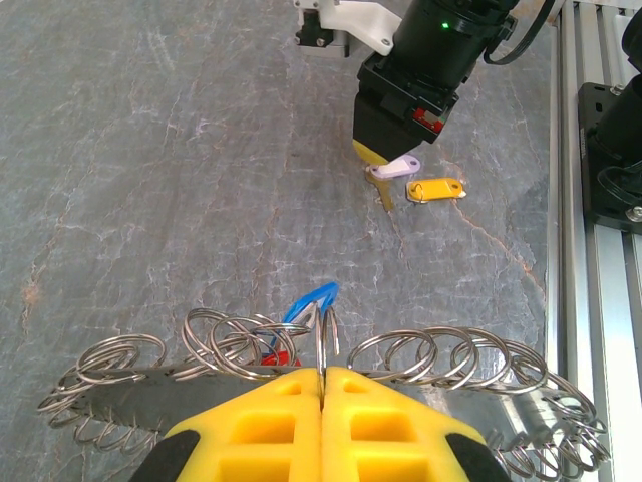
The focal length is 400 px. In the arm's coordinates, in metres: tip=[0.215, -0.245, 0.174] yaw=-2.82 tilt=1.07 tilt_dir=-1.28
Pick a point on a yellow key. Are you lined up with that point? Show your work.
Yellow key: at (436, 189)
Spot straight below the gripper: (310, 467)
Gap right in the picture ≈ 0.110 m
Gap up in the picture ≈ 0.212 m
Picture right, in the arm's axes = (cos(yaw), sin(yaw)) = (cos(-2.82), sin(-2.82)) = (-0.949, -0.316)
Picture up, in the arm's axes = (-sin(yaw), cos(yaw)) = (0.316, -0.949)
Move = gap right × picture right + gap up × picture up = 0.110 × (-0.949, -0.316) + 0.212 × (0.316, -0.949) = (-0.037, -0.236) m
New position = tip + move = (0.215, -0.245) + (-0.037, -0.236) = (0.178, -0.481) m
Length of the move = √((-0.037)² + (-0.236)²) = 0.239 m
Lined up (within 0.02 m)? 0.239 ≥ 0.02, so no
